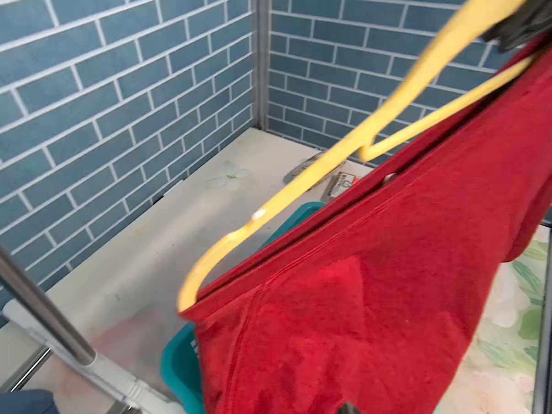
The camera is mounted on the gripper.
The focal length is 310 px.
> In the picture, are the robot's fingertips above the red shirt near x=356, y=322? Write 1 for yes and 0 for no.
0
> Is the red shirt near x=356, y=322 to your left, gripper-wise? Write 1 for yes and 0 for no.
0
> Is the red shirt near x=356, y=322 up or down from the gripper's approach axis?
down
